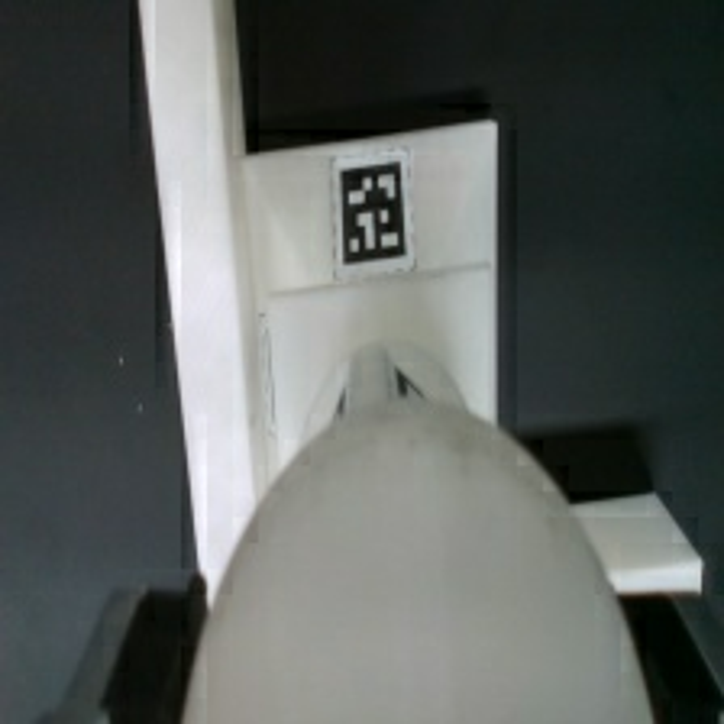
> Find the depth of the surface at (528, 240). (Unit: cm) Round it. Don't use digits.
nineteen centimetres
> Quick one: depth of the surface at (415, 240)? (Unit: cm) Round it. Don't use digits.
sixteen centimetres
> What depth does the camera see the surface at (53, 696) at? (Unit: cm) Round it. Don't use digits.
twenty-one centimetres
> what is distance between the surface at (53, 696) and the surface at (415, 240)
(Unit: cm) Round it. Don't use digits.
eighteen centimetres
> If I drew a straight line from the surface at (311, 66) to the surface at (528, 240), how long would it be? (Unit: cm) Round it. Don't use digits.
eight centimetres
> Depth-wise, which is further back, the surface at (589, 450) or the surface at (311, 66)?
the surface at (589, 450)
> For this image, determine the depth of the surface at (279, 159). (Unit: cm) Round it. Don't use digits.
seventeen centimetres
> What's the depth to the surface at (599, 221)? (Unit: cm) Round it. Don't use digits.
nineteen centimetres
